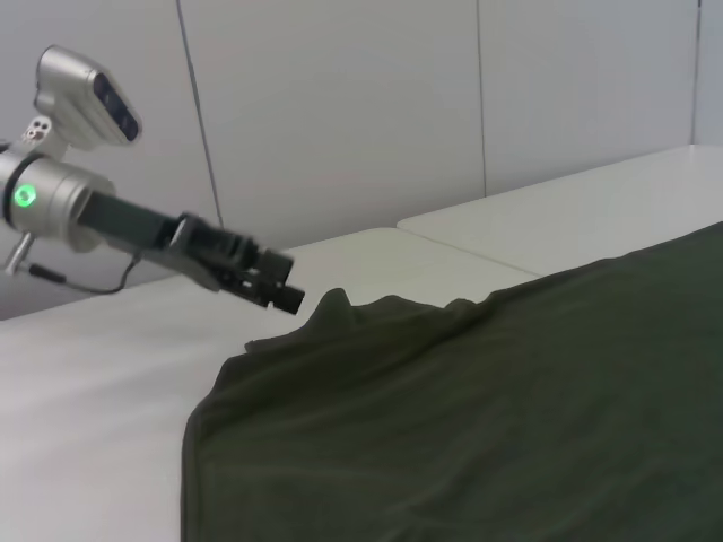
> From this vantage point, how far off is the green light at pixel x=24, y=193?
From where the picture was taken, the green light at pixel x=24, y=193 is about 46.0cm away.
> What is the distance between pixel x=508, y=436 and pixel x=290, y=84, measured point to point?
Pixel x=508, y=436 and pixel x=290, y=84 sit about 56.0cm from each other.
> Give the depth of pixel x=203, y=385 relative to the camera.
In this image, the depth of pixel x=203, y=385 is roughly 52.0cm.
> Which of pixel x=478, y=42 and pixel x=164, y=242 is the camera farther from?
Of pixel x=478, y=42 and pixel x=164, y=242, the one farther from the camera is pixel x=478, y=42.
